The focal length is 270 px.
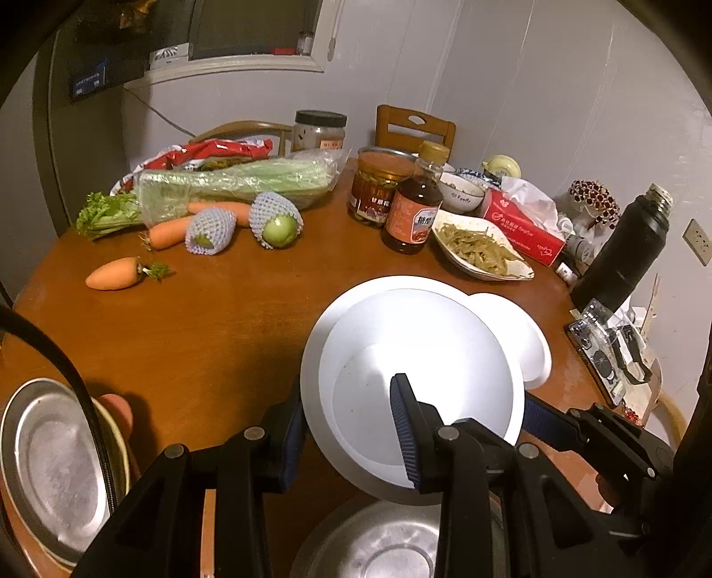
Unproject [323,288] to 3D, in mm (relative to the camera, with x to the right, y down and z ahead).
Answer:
(-32, -23, 289)

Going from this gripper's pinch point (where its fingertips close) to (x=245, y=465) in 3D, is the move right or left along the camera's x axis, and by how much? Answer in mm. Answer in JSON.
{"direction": "left", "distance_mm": 30}

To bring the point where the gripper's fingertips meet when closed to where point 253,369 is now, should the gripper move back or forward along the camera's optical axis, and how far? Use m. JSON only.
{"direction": "forward", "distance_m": 0.081}

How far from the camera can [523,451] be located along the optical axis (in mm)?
63

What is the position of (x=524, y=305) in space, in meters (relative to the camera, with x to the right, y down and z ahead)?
(0.253, -0.008, 0.348)

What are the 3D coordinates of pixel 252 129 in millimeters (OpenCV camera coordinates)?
(-444, -795, 942)

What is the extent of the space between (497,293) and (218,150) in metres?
0.454

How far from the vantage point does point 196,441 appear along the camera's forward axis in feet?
0.522

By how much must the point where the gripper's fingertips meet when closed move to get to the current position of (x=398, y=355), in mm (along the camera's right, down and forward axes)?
(26, -9, 22)

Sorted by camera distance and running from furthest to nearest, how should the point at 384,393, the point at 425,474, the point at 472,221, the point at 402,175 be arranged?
the point at 472,221, the point at 402,175, the point at 384,393, the point at 425,474

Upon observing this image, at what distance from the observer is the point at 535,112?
62.6 centimetres

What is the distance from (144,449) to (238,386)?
98mm

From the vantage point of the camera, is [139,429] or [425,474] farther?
[139,429]

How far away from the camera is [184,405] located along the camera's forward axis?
17.5 cm

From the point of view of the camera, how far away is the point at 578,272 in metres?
0.481

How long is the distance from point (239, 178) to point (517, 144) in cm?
102.6

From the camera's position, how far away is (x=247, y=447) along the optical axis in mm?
71

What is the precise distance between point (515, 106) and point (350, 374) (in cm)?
118.0

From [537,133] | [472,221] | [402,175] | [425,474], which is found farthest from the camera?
[537,133]

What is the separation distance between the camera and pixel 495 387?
12.5 centimetres

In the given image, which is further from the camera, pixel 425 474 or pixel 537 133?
pixel 537 133

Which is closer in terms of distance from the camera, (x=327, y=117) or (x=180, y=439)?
(x=180, y=439)

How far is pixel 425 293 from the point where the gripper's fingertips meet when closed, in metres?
0.059

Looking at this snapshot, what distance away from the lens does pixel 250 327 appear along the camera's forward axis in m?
0.237

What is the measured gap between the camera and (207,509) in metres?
0.128

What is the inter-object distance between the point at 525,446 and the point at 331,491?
0.144 m

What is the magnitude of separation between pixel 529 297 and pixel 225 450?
0.439 m
